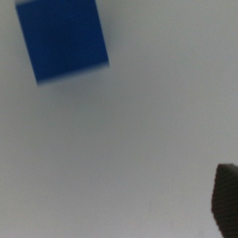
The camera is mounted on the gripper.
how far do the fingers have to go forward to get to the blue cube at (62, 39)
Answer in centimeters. 9.4 cm
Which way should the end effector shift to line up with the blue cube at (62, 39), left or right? left
